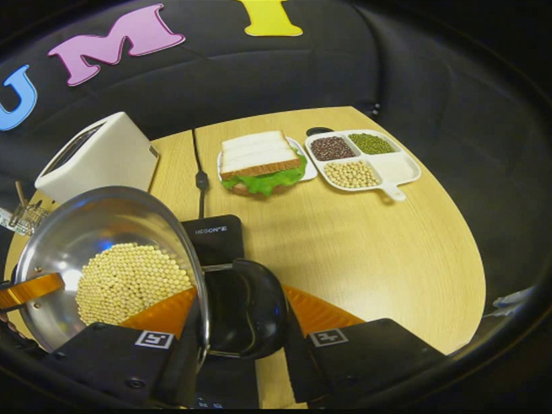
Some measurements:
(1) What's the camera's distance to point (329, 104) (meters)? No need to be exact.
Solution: Approximately 0.56 meters
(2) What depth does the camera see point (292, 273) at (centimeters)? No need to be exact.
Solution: Approximately 19 centimeters
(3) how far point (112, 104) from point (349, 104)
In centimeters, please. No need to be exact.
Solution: Approximately 77 centimeters
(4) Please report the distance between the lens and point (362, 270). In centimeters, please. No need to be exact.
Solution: Approximately 18 centimeters
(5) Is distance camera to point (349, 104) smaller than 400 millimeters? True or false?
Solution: False
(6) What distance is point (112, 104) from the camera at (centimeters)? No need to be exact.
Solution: Approximately 37 centimeters
